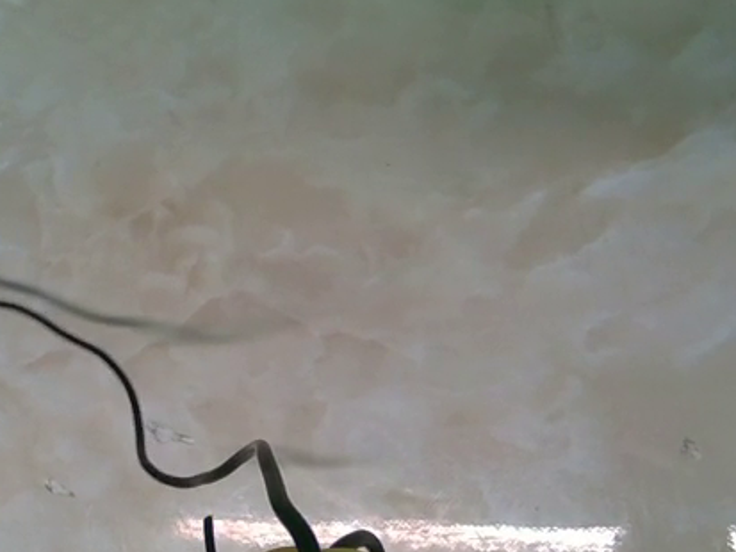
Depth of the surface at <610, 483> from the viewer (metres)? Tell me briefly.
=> Relative to the camera, the surface at <610, 483> sits at a depth of 0.188m.
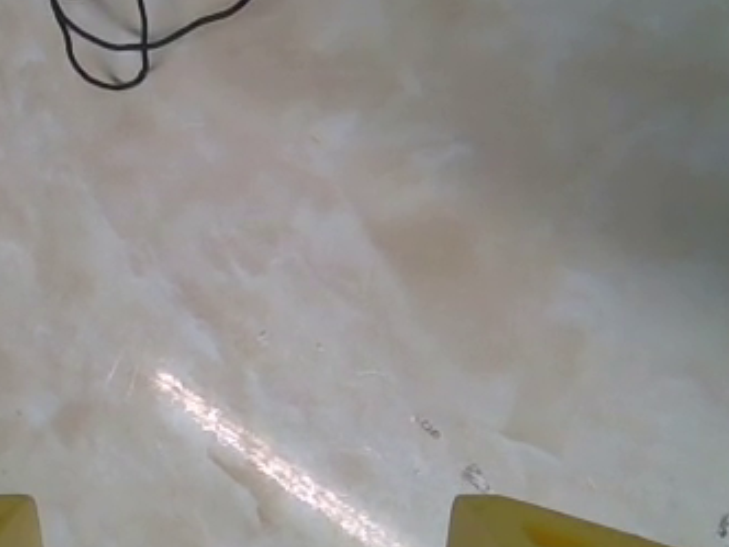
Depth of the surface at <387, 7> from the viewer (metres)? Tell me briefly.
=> Relative to the camera, the surface at <387, 7> sits at a depth of 0.227m.
